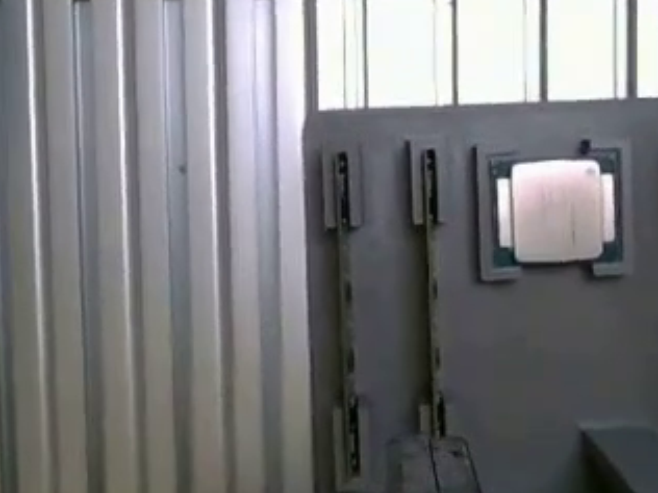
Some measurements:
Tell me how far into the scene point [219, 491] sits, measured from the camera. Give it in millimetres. 375 millimetres
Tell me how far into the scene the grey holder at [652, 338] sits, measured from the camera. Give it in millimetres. 355 millimetres
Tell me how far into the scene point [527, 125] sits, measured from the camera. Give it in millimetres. 350 millimetres
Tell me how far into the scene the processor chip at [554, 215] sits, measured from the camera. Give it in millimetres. 339 millimetres
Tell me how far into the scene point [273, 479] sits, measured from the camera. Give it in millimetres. 374 millimetres
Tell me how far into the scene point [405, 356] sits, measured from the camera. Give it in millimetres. 360 millimetres
